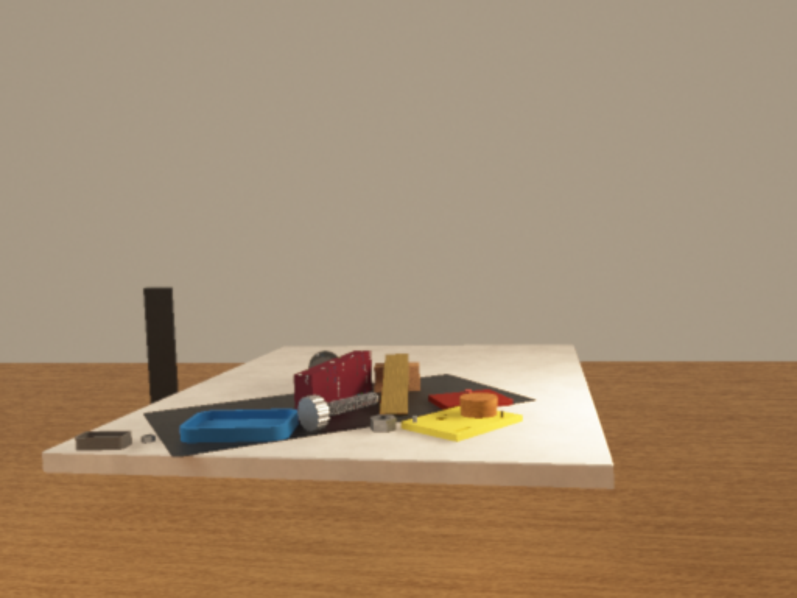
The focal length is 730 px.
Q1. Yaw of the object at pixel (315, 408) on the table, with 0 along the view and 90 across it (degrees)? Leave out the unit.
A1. 45

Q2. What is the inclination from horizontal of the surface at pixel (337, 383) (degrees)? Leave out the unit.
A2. 90

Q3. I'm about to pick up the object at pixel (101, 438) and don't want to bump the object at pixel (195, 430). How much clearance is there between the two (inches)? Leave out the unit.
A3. 2.5

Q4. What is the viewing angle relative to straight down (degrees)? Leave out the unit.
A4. 85

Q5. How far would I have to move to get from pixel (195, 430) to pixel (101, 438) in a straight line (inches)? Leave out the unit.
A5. 4.6

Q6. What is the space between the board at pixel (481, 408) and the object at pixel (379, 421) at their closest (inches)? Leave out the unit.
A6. 0.3

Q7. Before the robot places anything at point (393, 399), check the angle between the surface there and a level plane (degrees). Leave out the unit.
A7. 14

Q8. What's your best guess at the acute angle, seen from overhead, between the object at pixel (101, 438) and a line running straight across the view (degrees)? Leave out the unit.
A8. 4

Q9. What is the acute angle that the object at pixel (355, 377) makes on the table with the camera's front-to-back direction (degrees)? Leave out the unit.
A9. 19

